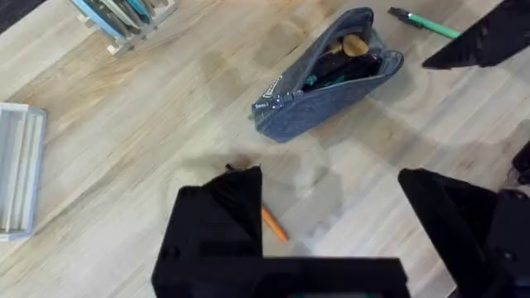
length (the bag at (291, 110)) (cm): 23.9
